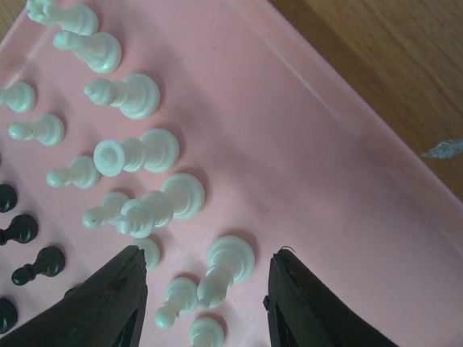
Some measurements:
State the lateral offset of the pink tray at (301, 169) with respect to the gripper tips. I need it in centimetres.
right by 3.4 cm
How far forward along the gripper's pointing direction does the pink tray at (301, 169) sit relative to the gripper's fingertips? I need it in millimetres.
35 mm
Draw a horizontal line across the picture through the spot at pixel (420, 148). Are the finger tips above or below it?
below
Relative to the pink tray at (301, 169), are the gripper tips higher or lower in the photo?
lower
